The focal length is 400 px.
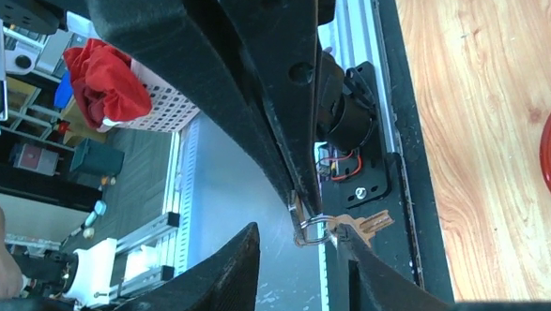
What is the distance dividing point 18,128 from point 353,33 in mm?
4632

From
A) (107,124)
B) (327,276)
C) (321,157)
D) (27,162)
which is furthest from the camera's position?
(27,162)

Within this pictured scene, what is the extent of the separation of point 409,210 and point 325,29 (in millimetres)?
355

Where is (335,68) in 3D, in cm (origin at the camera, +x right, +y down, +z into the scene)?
(6.5, -9.2, 43.2)

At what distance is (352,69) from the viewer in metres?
0.547

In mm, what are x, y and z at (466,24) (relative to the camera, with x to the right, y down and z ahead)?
(221, -151, 452)

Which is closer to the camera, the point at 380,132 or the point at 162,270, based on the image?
the point at 380,132

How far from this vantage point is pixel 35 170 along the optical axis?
14.333ft

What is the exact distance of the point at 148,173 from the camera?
334.4cm

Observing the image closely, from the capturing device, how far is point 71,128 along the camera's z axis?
171.75 inches

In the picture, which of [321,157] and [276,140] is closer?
[276,140]

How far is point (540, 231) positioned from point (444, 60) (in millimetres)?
227

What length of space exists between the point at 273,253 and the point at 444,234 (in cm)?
26.1

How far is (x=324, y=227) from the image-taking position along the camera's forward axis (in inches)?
6.86

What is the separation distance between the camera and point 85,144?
12.592 feet

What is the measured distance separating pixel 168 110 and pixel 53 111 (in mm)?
4061

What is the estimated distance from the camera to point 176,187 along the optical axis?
0.892 meters

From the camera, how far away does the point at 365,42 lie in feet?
1.893

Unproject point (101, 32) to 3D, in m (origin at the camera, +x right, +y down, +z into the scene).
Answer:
(-0.038, -0.027, 0.094)

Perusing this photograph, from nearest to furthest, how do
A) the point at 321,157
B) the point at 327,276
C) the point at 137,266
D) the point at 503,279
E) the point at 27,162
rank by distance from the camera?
the point at 503,279 → the point at 327,276 → the point at 321,157 → the point at 137,266 → the point at 27,162

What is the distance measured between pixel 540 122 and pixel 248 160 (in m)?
0.459

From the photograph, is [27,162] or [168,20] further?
[27,162]

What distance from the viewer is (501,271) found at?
13.07 inches
